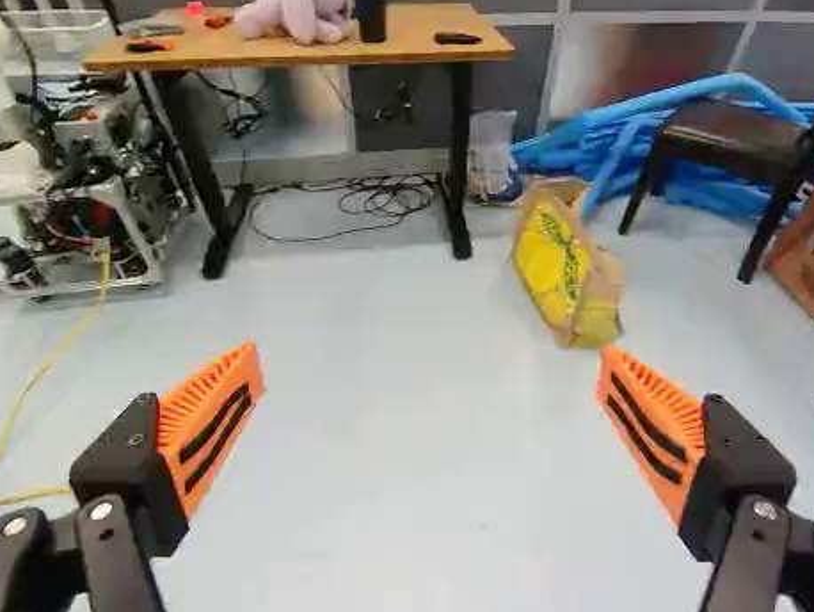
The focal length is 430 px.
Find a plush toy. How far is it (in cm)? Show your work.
Location: (303, 0)
Opposite edges: (253, 0), (349, 0)
Size in pixels = 349 - 253 = 96 px
Physical size ≈ 24.9 cm
Depth = focal length × physical size / size in pixels = 430 × 24.9 / 96 = 111.5 cm
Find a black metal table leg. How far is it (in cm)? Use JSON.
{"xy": [224, 217], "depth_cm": 154.6}
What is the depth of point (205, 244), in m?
1.62
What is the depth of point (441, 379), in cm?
117.9
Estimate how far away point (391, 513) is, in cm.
92.9
